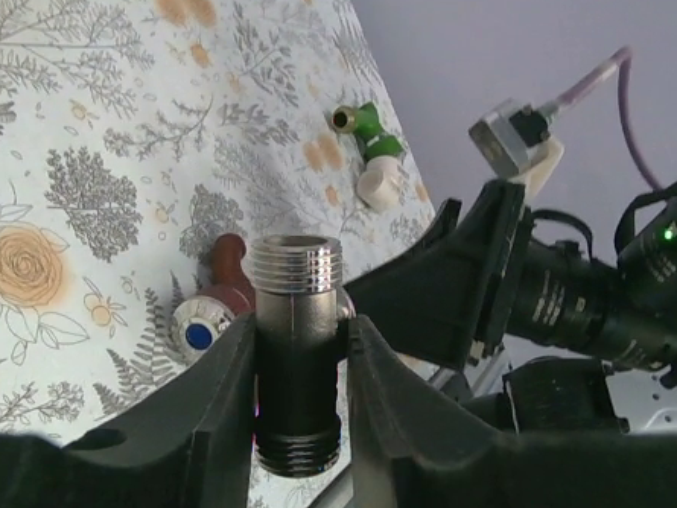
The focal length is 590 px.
Operator: Which one is more in the foreground, the spot at pixel (402, 460) or the spot at pixel (197, 283)?
Robot: the spot at pixel (402, 460)
Operator: Need the closer of the spot at pixel (114, 38) and the spot at pixel (116, 350) to the camera.
Robot: the spot at pixel (116, 350)
Operator: Work out how far the spot at pixel (402, 460) is from the spot at pixel (624, 301).
Robot: approximately 299 mm
Operator: The spot at pixel (19, 414) is it farther from camera than the spot at pixel (612, 311)?
Robot: nope
Operator: depth from camera for the spot at pixel (624, 301)
Robot: approximately 323 mm
